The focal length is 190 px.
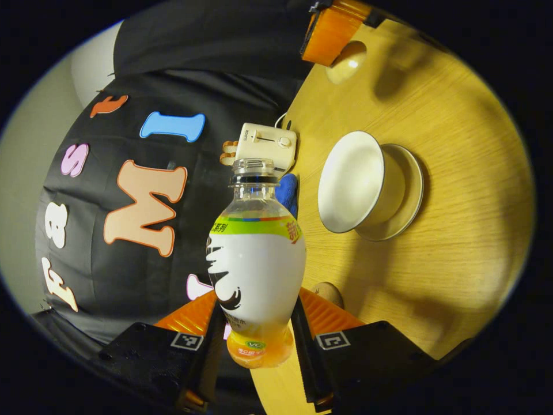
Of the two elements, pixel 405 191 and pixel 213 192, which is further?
pixel 213 192

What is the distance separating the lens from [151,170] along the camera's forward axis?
0.613 metres

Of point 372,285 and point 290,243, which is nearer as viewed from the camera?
point 290,243

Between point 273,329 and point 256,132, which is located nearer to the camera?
point 273,329

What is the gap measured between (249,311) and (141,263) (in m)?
0.713

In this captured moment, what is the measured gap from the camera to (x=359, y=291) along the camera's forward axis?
17.9 cm

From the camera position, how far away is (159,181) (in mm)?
619

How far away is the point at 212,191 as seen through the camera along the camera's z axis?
0.698 m

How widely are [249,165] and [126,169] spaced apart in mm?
782

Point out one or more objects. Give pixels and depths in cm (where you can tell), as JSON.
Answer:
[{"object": "cup", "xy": [360, 185], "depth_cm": 17.3}, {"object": "water bottle", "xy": [256, 259]}]

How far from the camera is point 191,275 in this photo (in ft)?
1.994

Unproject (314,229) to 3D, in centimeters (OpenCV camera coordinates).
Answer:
(7.2, 4.7, 34.1)

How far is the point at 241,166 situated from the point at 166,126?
0.828 metres

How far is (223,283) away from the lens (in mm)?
87

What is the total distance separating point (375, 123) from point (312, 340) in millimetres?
274

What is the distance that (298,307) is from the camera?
0.330ft

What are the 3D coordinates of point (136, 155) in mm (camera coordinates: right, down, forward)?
(-600, -263, 599)

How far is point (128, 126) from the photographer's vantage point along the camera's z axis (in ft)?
1.954
